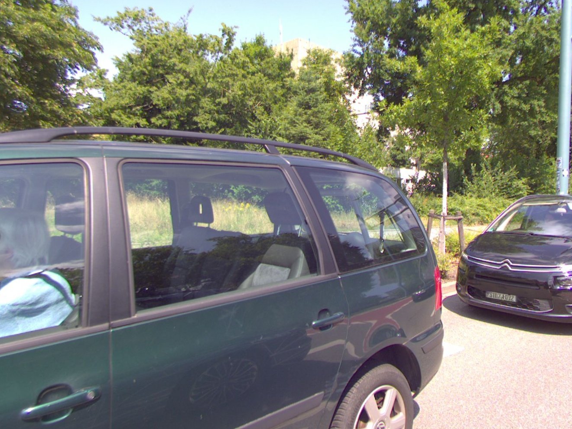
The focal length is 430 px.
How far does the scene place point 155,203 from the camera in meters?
1.65

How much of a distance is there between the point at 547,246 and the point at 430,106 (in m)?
4.42

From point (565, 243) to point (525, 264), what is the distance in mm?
592

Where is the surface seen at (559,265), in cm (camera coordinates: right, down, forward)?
(308, 56, 479)

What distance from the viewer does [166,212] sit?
1.63 m

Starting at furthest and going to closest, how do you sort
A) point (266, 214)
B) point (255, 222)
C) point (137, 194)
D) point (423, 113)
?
point (423, 113), point (255, 222), point (266, 214), point (137, 194)

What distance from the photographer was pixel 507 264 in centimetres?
507

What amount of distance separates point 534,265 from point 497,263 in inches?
18.9

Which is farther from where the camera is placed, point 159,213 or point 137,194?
point 159,213

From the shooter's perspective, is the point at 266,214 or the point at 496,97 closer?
the point at 266,214

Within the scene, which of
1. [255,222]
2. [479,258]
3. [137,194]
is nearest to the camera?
[137,194]

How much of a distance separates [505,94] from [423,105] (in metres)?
17.4

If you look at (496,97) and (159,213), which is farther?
(496,97)

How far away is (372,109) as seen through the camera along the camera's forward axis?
902 centimetres

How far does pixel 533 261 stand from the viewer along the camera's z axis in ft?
16.3

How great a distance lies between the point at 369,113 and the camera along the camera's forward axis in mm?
9062

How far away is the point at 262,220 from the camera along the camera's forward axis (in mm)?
2090

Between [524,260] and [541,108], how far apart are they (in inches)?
844

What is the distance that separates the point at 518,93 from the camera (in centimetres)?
2218

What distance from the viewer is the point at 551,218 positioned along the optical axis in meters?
6.72

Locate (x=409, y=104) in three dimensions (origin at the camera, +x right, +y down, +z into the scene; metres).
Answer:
(2.52, -2.16, 8.64)

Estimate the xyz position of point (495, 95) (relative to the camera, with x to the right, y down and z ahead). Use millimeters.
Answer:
(11542, -6287, 23125)

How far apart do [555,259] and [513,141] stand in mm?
36270
